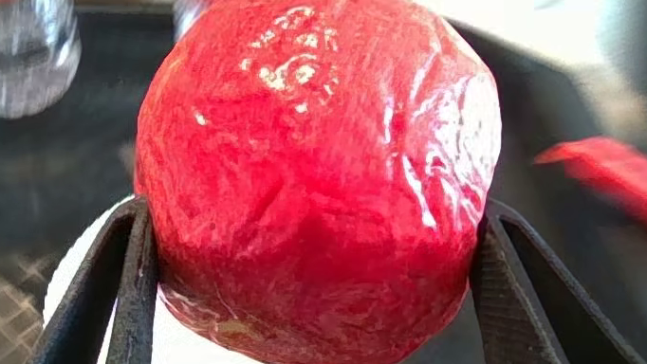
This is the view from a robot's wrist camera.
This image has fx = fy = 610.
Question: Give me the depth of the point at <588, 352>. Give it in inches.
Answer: Approximately 3.4in.

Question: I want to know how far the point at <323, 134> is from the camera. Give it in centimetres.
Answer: Approximately 8.9cm.

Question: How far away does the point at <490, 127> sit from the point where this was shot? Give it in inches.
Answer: Approximately 4.1in.

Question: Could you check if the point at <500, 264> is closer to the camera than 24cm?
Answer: Yes.

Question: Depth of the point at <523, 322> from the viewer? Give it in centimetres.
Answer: Approximately 8.8cm.

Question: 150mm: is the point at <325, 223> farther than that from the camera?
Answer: No.

